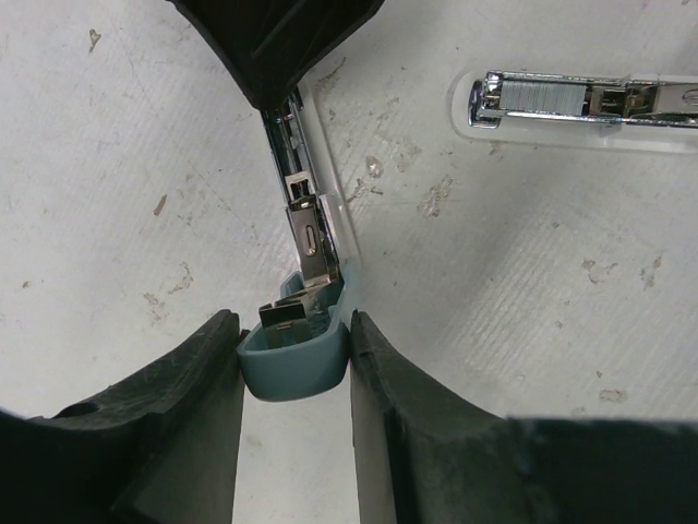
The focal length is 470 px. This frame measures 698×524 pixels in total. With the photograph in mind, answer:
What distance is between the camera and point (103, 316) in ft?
0.810

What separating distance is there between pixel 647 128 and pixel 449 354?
13.0cm

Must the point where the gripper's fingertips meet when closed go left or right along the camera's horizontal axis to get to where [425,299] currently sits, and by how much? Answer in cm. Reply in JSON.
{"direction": "right", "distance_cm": 5.3}

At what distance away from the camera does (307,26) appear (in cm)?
16.4

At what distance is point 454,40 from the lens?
21.2 cm

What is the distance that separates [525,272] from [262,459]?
0.543ft

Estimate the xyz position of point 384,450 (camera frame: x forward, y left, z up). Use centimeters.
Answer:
(6.8, -0.5, -2.7)

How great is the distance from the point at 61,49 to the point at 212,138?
0.091 m

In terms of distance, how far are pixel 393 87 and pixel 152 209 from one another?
0.436 ft

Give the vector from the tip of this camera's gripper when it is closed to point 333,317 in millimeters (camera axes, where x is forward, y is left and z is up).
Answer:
(-9, -12, 3)

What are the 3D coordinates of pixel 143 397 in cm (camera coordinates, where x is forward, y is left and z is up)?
(7.7, 3.5, -2.3)

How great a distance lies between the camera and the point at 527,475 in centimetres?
3.2

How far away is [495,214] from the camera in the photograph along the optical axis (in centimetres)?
22.1

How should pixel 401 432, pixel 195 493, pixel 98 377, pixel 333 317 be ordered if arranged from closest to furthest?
pixel 401 432, pixel 195 493, pixel 333 317, pixel 98 377

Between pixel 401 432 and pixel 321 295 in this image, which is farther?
pixel 321 295

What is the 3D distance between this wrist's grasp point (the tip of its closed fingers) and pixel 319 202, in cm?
6.8

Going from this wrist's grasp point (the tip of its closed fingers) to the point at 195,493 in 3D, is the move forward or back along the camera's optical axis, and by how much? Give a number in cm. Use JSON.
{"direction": "back", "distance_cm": 6.7}

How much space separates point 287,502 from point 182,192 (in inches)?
6.89

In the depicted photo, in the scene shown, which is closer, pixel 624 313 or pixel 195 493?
pixel 195 493

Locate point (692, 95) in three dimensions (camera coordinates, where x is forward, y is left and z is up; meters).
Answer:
(0.173, -0.119, 0.058)

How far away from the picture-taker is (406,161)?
221 mm

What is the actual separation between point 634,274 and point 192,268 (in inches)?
8.22

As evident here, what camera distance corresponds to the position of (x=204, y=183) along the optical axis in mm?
231

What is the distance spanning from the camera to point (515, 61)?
21.1 cm

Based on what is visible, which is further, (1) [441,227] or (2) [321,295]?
(1) [441,227]

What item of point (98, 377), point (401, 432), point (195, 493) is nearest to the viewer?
point (401, 432)

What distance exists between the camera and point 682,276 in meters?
0.218
